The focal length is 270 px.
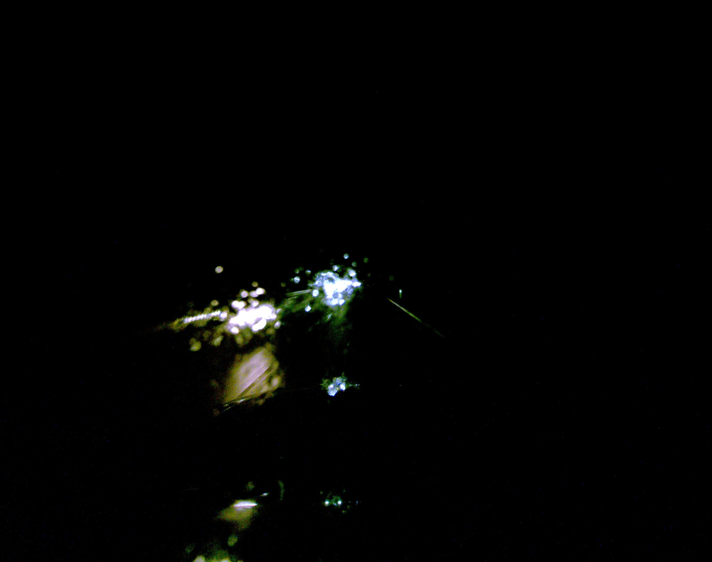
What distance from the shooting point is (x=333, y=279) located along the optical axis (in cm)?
3447

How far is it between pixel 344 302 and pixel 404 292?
668 cm

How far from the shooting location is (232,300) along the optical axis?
8.03m

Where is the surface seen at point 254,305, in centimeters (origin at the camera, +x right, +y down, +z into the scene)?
(-329, 79, 819)

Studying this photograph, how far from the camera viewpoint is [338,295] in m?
34.3

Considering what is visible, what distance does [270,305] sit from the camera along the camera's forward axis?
8482 millimetres

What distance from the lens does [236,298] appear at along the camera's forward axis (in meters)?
8.02

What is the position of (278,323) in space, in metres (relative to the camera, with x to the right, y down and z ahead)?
(-2.80, 1.48, 9.05)

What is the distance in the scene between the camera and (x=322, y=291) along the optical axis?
112 ft

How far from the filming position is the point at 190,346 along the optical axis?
659 centimetres

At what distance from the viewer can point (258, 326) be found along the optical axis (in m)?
8.04

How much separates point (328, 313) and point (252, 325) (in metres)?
5.04

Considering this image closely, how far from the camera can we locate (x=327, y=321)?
10.1m

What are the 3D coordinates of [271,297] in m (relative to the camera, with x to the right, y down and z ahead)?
(-2.99, 0.59, 8.94)

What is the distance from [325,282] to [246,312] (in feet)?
85.7
